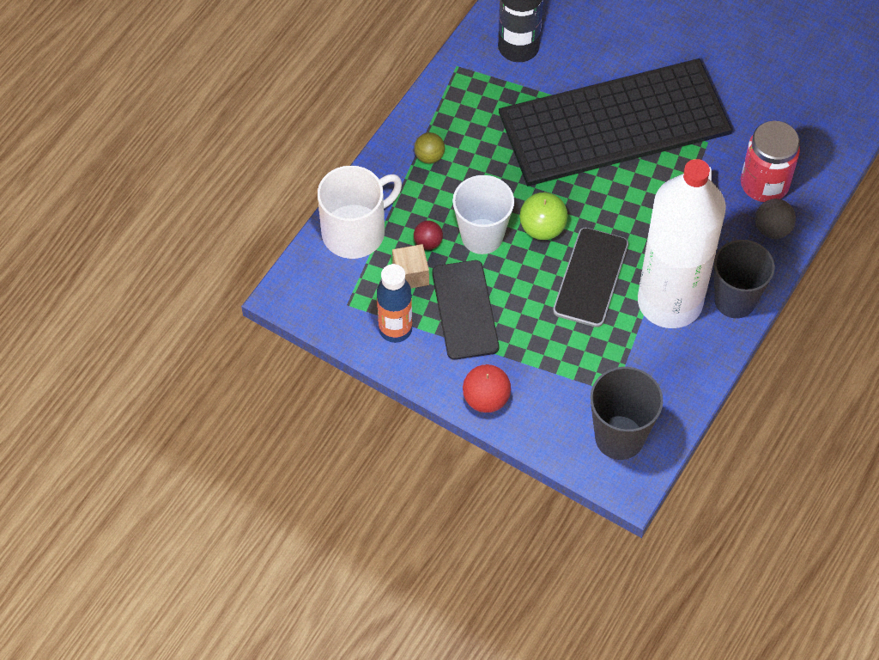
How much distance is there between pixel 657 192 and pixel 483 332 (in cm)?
31.9

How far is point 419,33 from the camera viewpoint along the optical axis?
378.5 centimetres

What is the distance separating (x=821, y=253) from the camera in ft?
11.615

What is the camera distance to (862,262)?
11.585 feet

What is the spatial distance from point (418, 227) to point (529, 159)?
0.195 metres

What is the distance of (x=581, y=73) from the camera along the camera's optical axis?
9.094 ft

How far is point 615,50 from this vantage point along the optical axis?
2.792m

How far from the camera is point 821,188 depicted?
2676mm

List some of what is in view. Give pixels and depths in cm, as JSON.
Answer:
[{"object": "ball", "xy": [428, 235], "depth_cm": 259.7}]

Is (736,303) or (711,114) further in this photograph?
(711,114)

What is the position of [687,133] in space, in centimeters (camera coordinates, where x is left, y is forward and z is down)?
(-34.5, 270.3, -27.3)

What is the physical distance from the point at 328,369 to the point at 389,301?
970 millimetres

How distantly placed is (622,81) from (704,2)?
0.660ft

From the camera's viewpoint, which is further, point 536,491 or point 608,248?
point 536,491

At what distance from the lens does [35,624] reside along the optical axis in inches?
125.84

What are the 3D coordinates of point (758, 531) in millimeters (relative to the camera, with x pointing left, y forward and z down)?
(-538, 3275, 340)

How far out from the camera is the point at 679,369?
8.331 feet

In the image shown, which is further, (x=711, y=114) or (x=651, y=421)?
(x=711, y=114)
